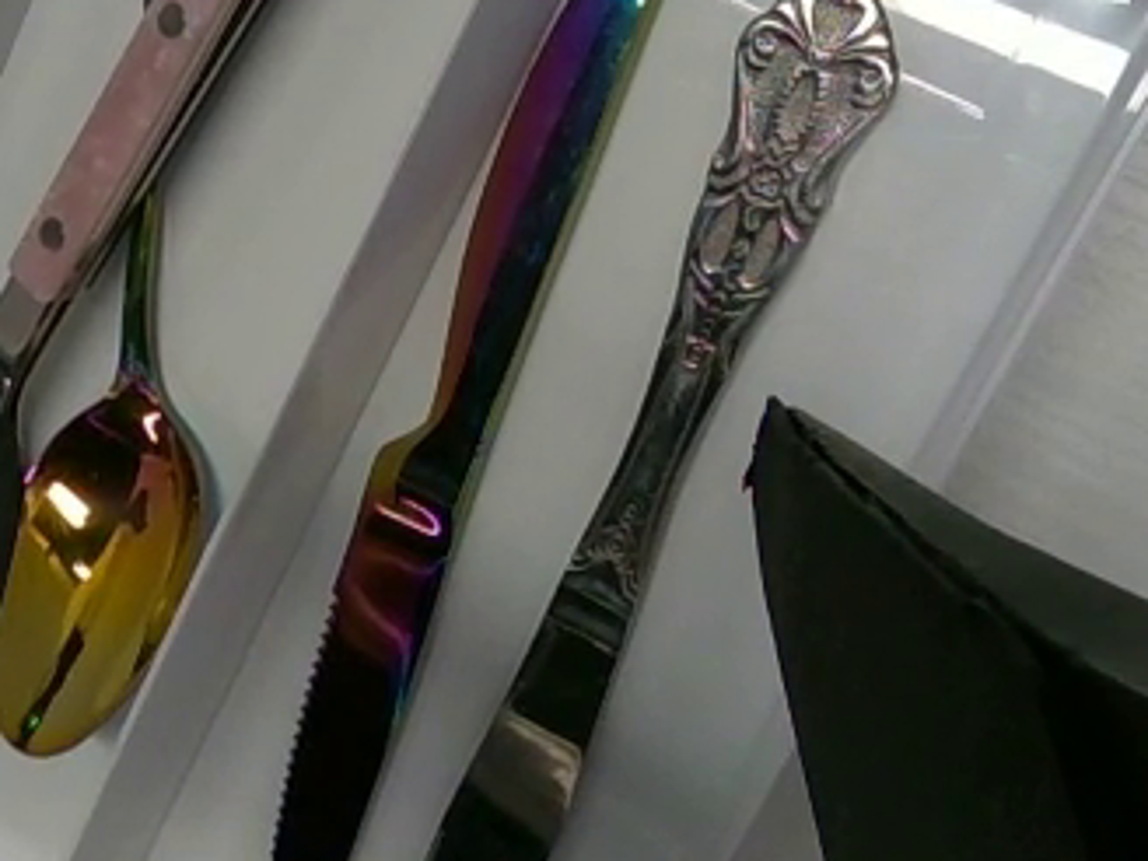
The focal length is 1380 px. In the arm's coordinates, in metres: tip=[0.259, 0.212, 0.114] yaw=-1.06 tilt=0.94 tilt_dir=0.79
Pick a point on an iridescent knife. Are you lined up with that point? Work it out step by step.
Iridescent knife: pixel (421, 481)
Going straight down, the gripper lands at: (601, 382)
Gap right in the picture ≈ -0.033 m
Gap up in the picture ≈ -0.019 m
Picture right, in the arm's axes = (cos(yaw), sin(yaw)) = (cos(-1.06), sin(-1.06)) = (0.489, -0.872)
Picture up, in the arm's axes = (-sin(yaw), cos(yaw)) = (0.872, 0.489)
Move = gap right × picture right + gap up × picture up = -0.033 × (0.489, -0.872) + (-0.019) × (0.872, 0.489) = (-0.033, 0.019) m
Target = tip + move = (0.259, 0.212) + (-0.033, 0.019) = (0.226, 0.231) m
Distance to move = √((-0.033)² + 0.019²) = 0.038 m
Lined up (within 0.02 m)? 0.038 ≥ 0.02, so no
